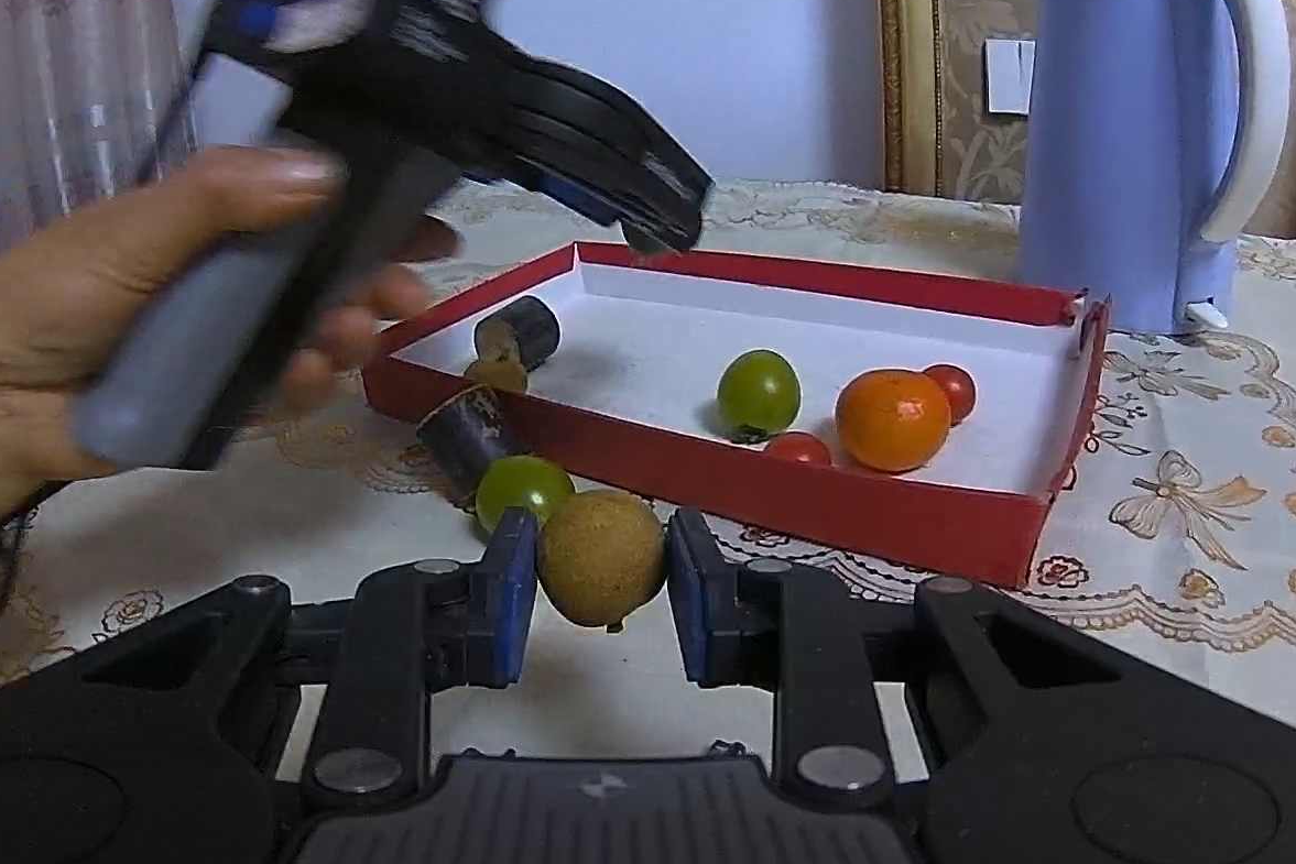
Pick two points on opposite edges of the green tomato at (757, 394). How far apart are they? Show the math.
Actual size ≈ 3.5 cm
Edges: (720, 413), (796, 375)
Size in the image = √((796 - 720)² + (413 - 375)²) = 85 px
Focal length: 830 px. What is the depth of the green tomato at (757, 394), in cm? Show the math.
Depth = focal length · actual size / size in the image = 830 · 3.5 / 85 = 34.2 cm
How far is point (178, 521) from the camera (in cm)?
31.3
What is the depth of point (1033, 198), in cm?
45.0
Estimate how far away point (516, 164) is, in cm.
22.4
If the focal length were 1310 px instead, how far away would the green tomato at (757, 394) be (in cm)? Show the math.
Depth = focal length · actual size / size in the image = 1310 · 3.5 / 85 = 53.9 cm
